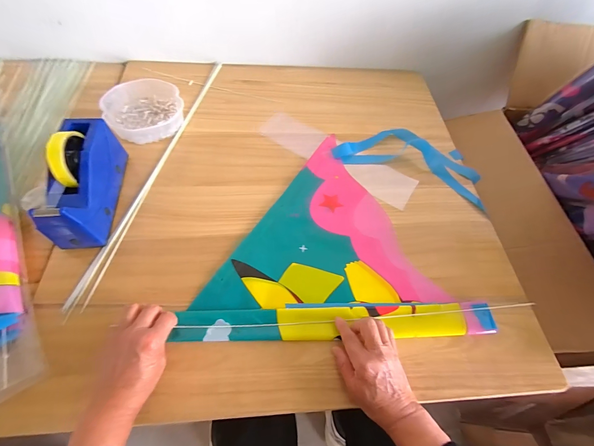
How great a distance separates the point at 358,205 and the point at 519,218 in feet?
1.266

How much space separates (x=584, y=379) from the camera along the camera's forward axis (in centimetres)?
92.3

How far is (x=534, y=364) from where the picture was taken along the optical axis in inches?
16.65

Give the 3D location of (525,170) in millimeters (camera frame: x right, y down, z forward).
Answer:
(524, -120, 653)

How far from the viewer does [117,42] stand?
713 millimetres

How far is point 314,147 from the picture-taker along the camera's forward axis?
0.613 metres

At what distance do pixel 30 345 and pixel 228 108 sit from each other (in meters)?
0.547

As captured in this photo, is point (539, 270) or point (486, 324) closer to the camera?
point (486, 324)

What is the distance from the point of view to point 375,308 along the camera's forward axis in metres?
0.442

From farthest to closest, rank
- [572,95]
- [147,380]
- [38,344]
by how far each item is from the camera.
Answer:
[572,95], [38,344], [147,380]

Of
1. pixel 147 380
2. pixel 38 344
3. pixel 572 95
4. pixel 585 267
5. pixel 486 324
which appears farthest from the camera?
pixel 572 95

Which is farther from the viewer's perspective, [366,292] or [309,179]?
[309,179]

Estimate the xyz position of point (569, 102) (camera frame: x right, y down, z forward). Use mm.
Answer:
(675, -298, 704)

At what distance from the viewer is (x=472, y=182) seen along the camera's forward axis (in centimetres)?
60.8

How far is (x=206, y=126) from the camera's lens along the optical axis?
0.620 m

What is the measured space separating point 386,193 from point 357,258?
0.521 ft

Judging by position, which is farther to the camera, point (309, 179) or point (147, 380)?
point (309, 179)

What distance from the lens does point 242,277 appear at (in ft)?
1.486

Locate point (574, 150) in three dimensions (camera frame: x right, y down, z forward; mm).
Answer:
(700, -181, 717)

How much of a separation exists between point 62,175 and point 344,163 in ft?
1.585

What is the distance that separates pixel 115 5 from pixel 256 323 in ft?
2.602

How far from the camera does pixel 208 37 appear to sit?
811 millimetres

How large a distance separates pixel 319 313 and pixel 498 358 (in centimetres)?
27.0
